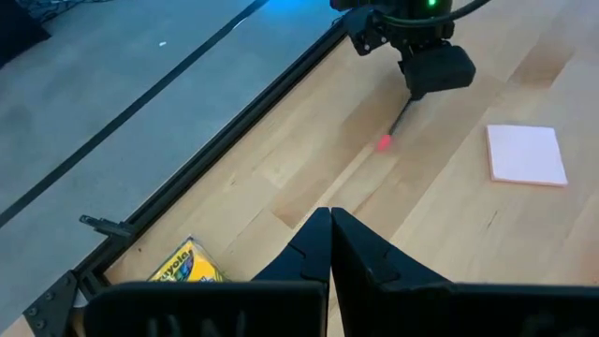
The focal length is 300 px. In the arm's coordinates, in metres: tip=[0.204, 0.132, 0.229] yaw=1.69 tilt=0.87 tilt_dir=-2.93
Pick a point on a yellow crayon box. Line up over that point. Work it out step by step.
Yellow crayon box: pixel (182, 267)
Going straight down, the gripper lands at: (336, 303)
Gap right in the picture ≈ -0.164 m
Gap up in the picture ≈ 0.035 m
Picture right, in the arm's axes = (cos(yaw), sin(yaw)) = (cos(1.69), sin(1.69)) = (-0.119, 0.993)
Picture up, in the arm's axes = (-sin(yaw), cos(yaw)) = (-0.993, -0.119)
Move = gap right · picture right + gap up · picture up = -0.164 · (-0.119, 0.993) + 0.035 · (-0.993, -0.119) = (-0.015, -0.167) m
New position = tip + move = (0.204, 0.132) + (-0.015, -0.167) = (0.189, -0.035) m
Length of the move = √((-0.015)² + (-0.167)²) = 0.168 m
Lined up before moving (within 0.02 m)? 0.168 ≥ 0.02, so no
